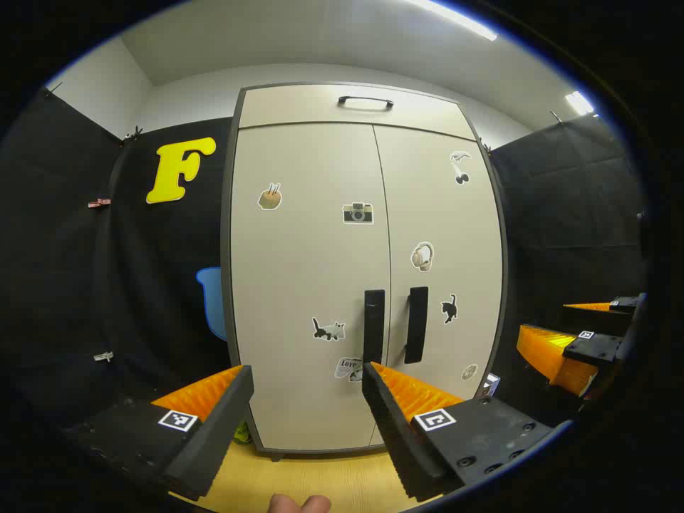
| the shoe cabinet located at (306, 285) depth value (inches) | 13.6 |
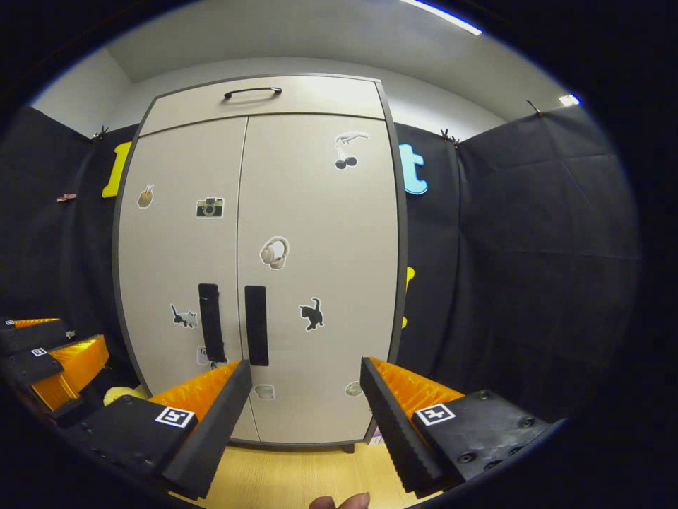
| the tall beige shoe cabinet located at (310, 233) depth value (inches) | 13.3 |
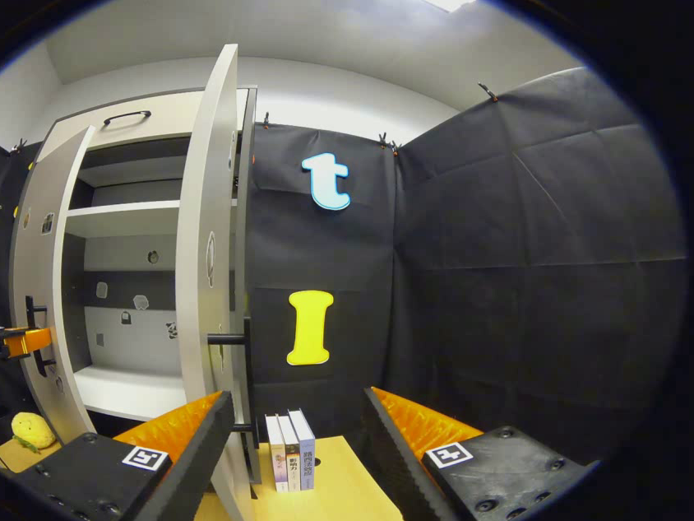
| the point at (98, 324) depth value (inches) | 8.3 |
